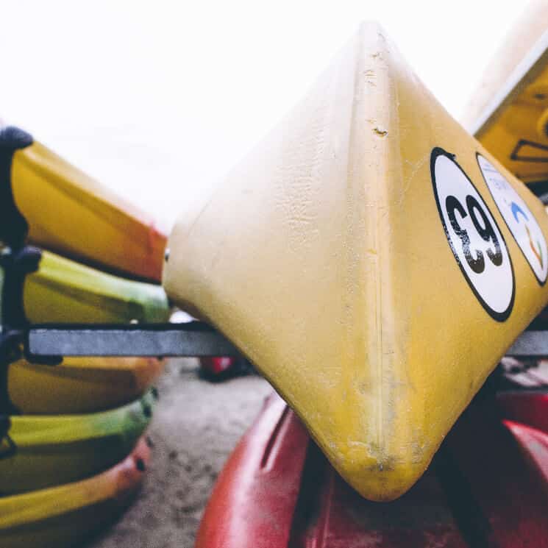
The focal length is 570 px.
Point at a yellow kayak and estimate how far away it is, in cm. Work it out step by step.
Pixel: (78, 384)
Endpoints: (0, 396), (160, 374)
Size in pixels = sqrt((160 - 0)^2 + (396 - 374)^2) = 162 px
Real size ≈ 49.8 cm
Depth = focal length * real size / size in pixels = 570 * 49.8 / 162 = 175.2 cm
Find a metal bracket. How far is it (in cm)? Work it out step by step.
Pixel: (127, 340)
Endpoints: (24, 340), (230, 342)
Size in pixels = sqrt((230 - 24)^2 + (342 - 340)^2) = 206 px
Real size ≈ 45.3 cm
Depth = focal length * real size / size in pixels = 570 * 45.3 / 206 = 125.3 cm
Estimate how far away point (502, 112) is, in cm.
175.6
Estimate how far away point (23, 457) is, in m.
1.617
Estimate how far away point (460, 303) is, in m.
1.004
